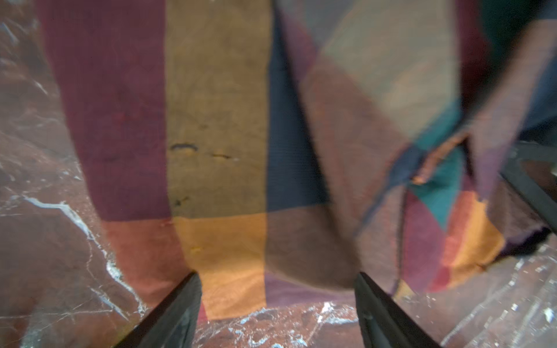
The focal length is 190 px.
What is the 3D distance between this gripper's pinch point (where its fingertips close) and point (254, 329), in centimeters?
10.3

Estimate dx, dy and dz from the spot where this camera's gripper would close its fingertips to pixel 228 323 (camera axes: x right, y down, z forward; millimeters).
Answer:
(-39, 63, 64)

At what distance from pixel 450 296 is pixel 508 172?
147 mm

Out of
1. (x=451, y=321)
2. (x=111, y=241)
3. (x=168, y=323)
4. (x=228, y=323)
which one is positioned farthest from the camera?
(x=451, y=321)

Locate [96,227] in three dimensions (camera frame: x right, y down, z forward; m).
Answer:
(-0.111, 0.031, 0.120)

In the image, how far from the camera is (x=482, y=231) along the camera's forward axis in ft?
0.467

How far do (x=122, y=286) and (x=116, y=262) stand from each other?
0.019 metres

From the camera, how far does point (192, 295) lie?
0.087 meters

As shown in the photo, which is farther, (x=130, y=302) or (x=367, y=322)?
(x=130, y=302)

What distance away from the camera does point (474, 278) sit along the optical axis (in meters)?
0.201

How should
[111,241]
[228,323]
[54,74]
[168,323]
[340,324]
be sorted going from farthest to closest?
[340,324] → [228,323] → [111,241] → [54,74] → [168,323]

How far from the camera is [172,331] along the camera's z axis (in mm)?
72

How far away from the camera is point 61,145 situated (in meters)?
0.105

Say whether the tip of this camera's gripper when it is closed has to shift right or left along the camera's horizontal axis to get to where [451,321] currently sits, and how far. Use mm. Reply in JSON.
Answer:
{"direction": "right", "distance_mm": 192}

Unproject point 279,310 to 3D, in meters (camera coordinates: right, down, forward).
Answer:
(0.002, 0.108, 0.164)

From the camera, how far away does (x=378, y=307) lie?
7.1cm

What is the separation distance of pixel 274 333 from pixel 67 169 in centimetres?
18.6

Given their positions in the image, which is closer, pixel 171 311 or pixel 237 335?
pixel 171 311

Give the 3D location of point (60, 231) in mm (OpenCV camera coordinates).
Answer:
(-130, 32, 117)

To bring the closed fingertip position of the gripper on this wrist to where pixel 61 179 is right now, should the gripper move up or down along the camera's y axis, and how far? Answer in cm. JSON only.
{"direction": "up", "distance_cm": 4.8}

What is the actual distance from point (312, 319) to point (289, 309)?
2.5 cm

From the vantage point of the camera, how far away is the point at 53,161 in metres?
0.107

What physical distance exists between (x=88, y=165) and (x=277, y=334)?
0.184 metres

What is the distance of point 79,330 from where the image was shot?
0.136m

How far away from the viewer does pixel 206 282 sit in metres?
0.126

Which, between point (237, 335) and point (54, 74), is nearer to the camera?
point (54, 74)

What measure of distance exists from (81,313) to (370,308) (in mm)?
184
